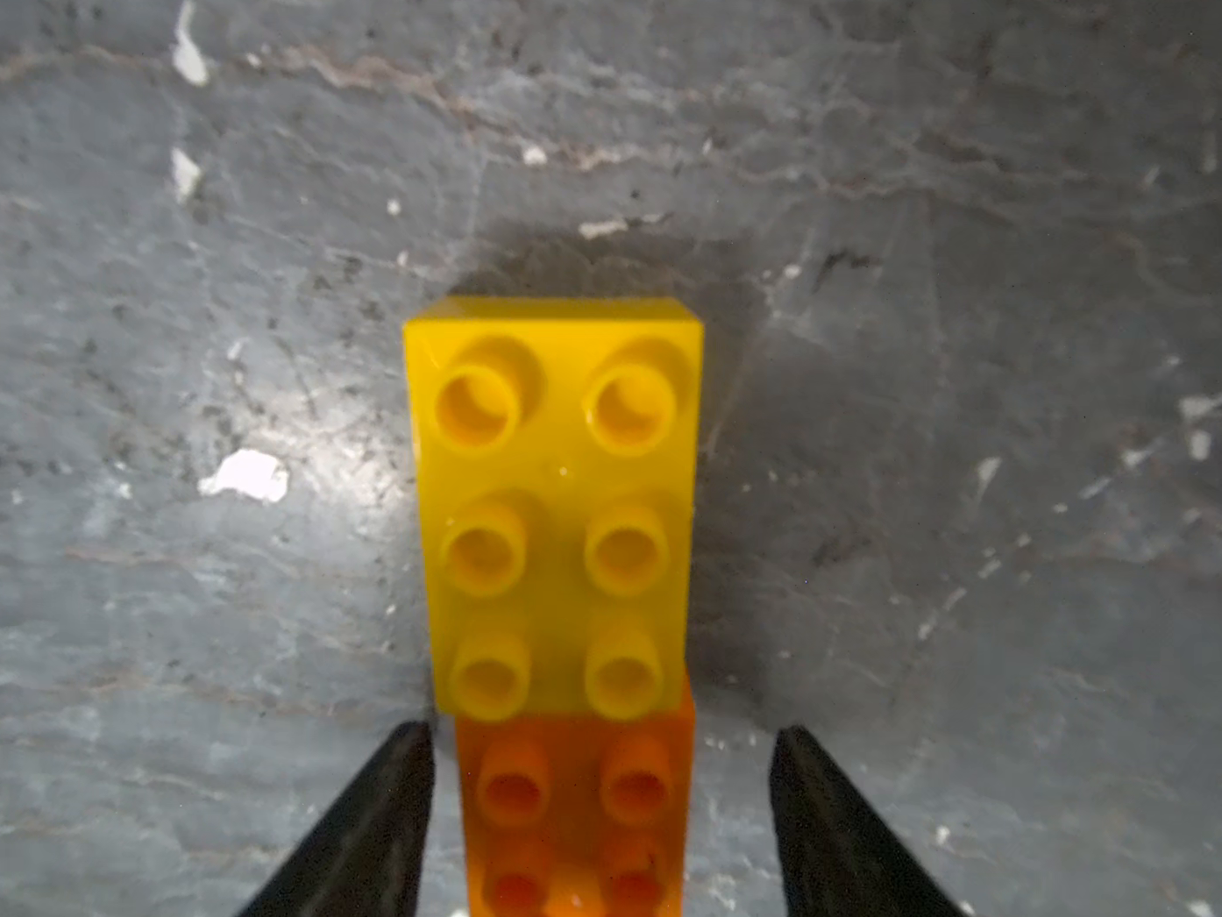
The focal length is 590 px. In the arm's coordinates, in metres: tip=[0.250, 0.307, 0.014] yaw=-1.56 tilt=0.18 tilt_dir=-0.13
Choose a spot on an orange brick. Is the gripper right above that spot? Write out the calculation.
Orange brick: pixel (573, 785)
Where the gripper would land: (616, 753)
Error right in the image ≈ -0.006 m
Error up in the image ≈ 0.007 m, after correcting for the viewing angle (in raw pixels, the point is below the landing spot)
Image right, in the arm's axes = (cos(yaw), sin(yaw)) = (cos(-1.56), sin(-1.56)) = (0.011, -1.000)
Image up, in the arm's axes = (-sin(yaw), cos(yaw)) = (1.000, 0.011)
Move = error right · image right + error up · image up = -0.006 · (0.011, -1.000) + 0.007 · (1.000, 0.011) = (0.007, 0.006) m
Target = tip + move = (0.250, 0.307) + (0.007, 0.006) = (0.257, 0.313) m
Distance to move = √(0.007² + 0.006²) = 0.009 m
Lined up (within 0.02 m)? 0.009 < 0.02, so yes
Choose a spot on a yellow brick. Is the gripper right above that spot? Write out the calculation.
Yellow brick: pixel (556, 387)
Where the gripper would land: (616, 753)
Error right in the image ≈ -0.007 m
Error up in the image ≈ 0.060 m
Image right, in the arm's axes = (cos(yaw), sin(yaw)) = (cos(-1.56), sin(-1.56)) = (0.011, -1.000)
Image up, in the arm's axes = (-sin(yaw), cos(yaw)) = (1.000, 0.011)
Move = error right · image right + error up · image up = -0.007 · (0.011, -1.000) + 0.060 · (1.000, 0.011) = (0.060, 0.008) m
Target = tip + move = (0.250, 0.307) + (0.060, 0.008) = (0.310, 0.315) m
Distance to move = √(0.060² + 0.008²) = 0.061 m
Lined up (within 0.02 m)? 0.061 ≥ 0.02, so no
